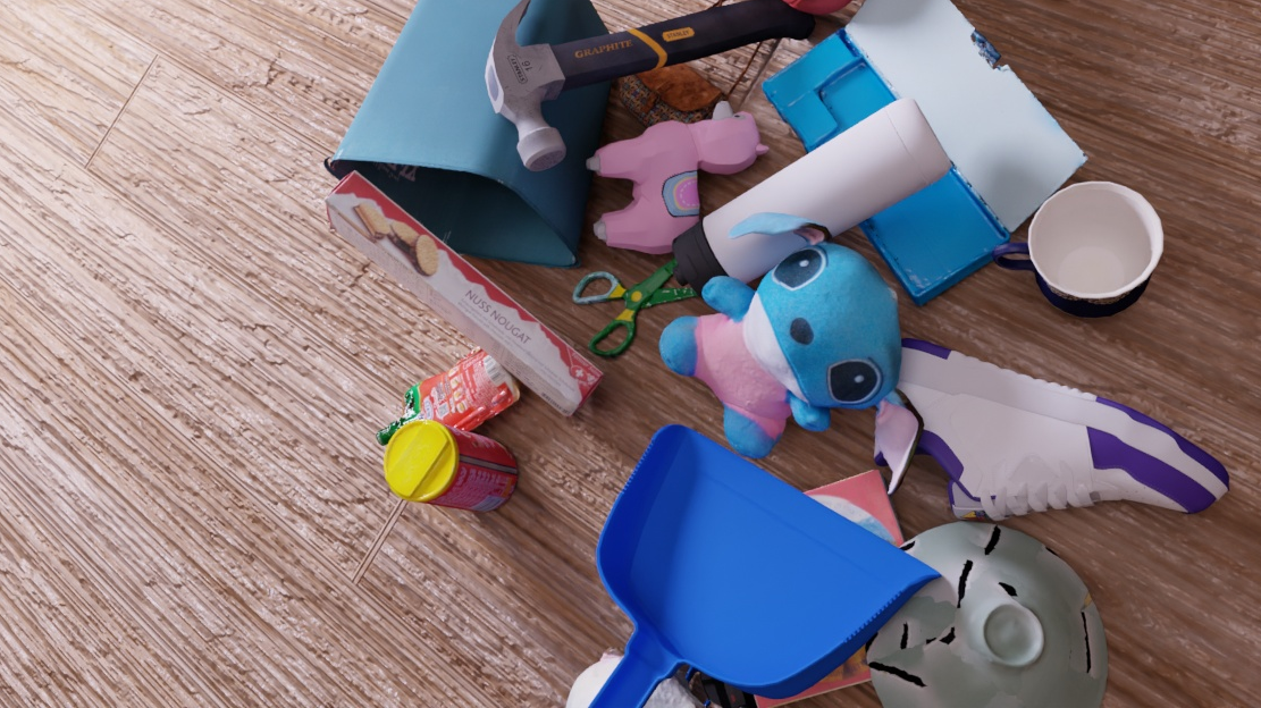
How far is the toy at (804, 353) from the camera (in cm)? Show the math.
Opposite edges: (670, 323), (900, 482)
True size across the view ≈ 21.1 cm
Apparent size = √((900 - 670)² + (482 - 323)²) = 280 px
Focal length ≈ 1040 px
Depth = focal length · true size / apparent size = 1040 · 21.1 / 280 = 78.4 cm
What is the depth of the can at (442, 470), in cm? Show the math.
Opposite edges: (383, 455), (518, 475)
True size across the view ≈ 11.7 cm
Apparent size = √((518 - 383)² + (475 - 455)²) = 136 px
Depth = focal length · true size / apparent size = 1040 · 11.7 / 136 = 89.5 cm
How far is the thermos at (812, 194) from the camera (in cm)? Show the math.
Opposite edges: (680, 283), (934, 132)
True size across the view ≈ 23.8 cm
Apparent size = √((934 - 680)² + (283 - 132)²) = 295 px
Depth = focal length · true size / apparent size = 1040 · 23.8 / 295 = 83.9 cm
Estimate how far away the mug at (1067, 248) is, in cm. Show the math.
Opposite edges: (1037, 210), (1144, 291)
True size across the view ≈ 9.9 cm
Apparent size = √((1144 - 1037)² + (291 - 210)²) = 134 px
Depth = focal length · true size / apparent size = 1040 · 9.9 / 134 = 76.8 cm
